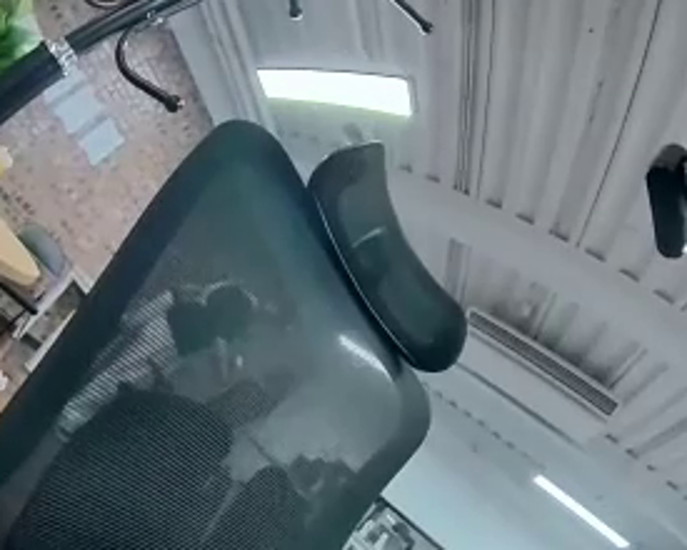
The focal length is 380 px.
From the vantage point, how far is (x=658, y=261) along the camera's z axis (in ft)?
5.66

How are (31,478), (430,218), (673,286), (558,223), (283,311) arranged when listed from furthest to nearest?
(430,218) → (558,223) → (673,286) → (283,311) → (31,478)

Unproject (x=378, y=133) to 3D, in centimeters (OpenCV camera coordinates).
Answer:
(23.8, -99.0, 274.5)

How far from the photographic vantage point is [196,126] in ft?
9.86

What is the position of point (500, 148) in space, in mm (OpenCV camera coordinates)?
(867, -746, 2152)

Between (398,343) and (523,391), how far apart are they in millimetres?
2582

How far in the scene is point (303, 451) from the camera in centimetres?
38.2

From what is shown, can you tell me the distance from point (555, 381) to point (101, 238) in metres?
3.40

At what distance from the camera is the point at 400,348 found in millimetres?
517

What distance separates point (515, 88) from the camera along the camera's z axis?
6.195 ft

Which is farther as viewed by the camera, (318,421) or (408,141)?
(408,141)

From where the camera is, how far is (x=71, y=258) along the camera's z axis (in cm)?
251.7

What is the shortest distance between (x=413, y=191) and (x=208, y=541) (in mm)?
2643

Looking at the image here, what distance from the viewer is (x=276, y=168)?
1.321ft

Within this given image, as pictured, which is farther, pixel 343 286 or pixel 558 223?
pixel 558 223

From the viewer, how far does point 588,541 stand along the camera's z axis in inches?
105.66

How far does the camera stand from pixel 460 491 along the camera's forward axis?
130.68 inches

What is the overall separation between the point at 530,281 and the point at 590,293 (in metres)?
0.53

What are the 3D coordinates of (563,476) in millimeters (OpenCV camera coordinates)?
(2097, 1720, 2869)

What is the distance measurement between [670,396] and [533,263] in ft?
4.19

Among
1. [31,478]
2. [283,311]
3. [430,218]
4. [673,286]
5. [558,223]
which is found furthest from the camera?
[430,218]

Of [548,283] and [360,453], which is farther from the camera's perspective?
[548,283]

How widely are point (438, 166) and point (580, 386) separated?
172.2 centimetres
